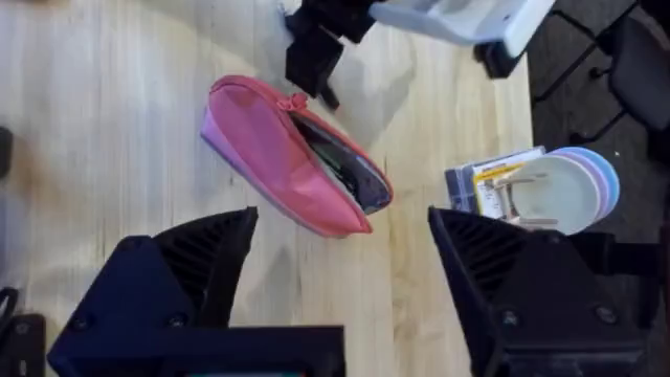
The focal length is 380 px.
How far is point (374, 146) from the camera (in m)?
0.53
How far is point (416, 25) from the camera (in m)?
0.31
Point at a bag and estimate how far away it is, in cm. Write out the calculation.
Position in the image: (310, 171)
Edges: (217, 82), (371, 228)
Apparent size = √((371 − 217)² + (228 − 82)²) = 212 px
Actual size ≈ 22.7 cm
Depth = focal length × actual size ÷ apparent size = 380 × 22.7 ÷ 212 = 40.7 cm
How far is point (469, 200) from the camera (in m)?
0.56
